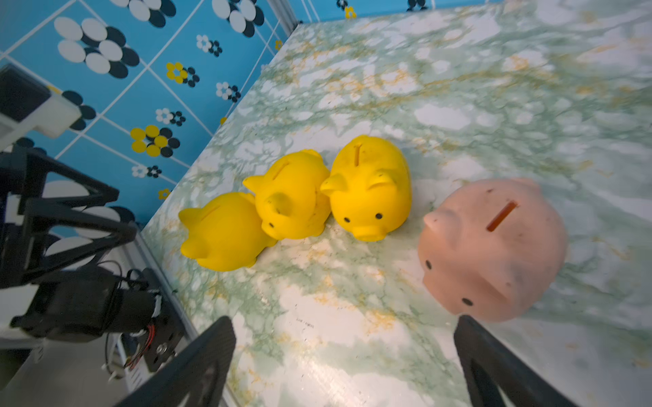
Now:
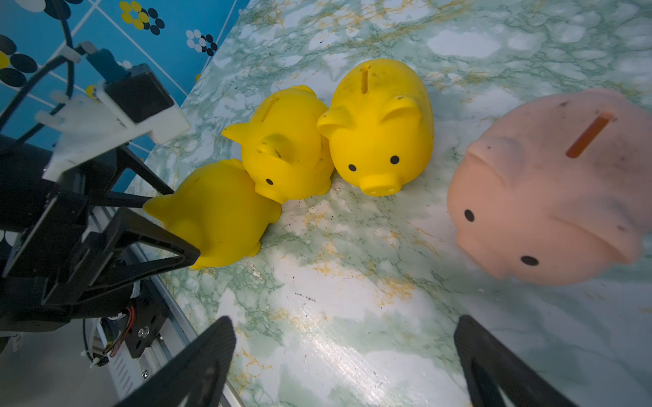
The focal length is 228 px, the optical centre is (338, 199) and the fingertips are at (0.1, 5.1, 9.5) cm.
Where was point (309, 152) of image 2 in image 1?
[307, 209]
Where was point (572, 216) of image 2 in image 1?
[486, 273]
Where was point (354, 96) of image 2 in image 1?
[349, 167]
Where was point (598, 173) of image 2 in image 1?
[504, 244]
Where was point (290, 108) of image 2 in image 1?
[297, 171]
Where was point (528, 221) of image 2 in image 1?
[463, 273]
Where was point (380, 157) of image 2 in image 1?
[368, 213]
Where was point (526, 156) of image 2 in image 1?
[462, 226]
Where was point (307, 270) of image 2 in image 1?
[308, 299]
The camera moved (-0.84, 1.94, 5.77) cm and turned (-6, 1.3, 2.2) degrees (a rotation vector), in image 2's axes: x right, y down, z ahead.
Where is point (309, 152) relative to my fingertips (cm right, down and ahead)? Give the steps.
Match in image 1: (307, 209)
Lens distortion: small, but non-square pixels can throw off triangulation
Depth by eye ≈ 22.7 cm
Right of the camera ≈ -2.9 cm
Down from the camera ≈ -4.3 cm
From the fingertips = (right, down, depth) − fingertips = (-2.9, -4.3, 22.7) − (0.1, 5.1, 9.5) = (-3.0, -9.4, 13.2) cm
Between the fingers? no
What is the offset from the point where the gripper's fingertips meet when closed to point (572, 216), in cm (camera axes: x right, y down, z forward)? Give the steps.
Match in image 1: (486, 273)
Lens distortion: small
Without the rotation = (486, 273) rotated by (6, -1.3, -2.2) degrees = (477, 241)
Disparity in x = 477 − 572 = -95 px
Pixels from centre = 477 − 338 = 139 px
Depth = (focal length × move right − pixels from centre × move ahead) / disparity = (228 × (-0.84) − 139 × 5.77) / (-95) = (-191.52 − 802.03) / (-95) = -993.55 / (-95) = 10.5 cm
Right of the camera = (x − centre x) × depth / focal length = (572 − 338) × 10.5 / 228 = 10.8 cm
Down from the camera = (y − centre y) × depth / focal length = (216 − 199) × 10.5 / 228 = 0.8 cm
From the fingertips = (right, down, depth) − fingertips = (10.8, 0.8, 10.5) − (0.1, 5.1, 9.5) = (10.7, -4.3, 1.0) cm
Between the fingers? no
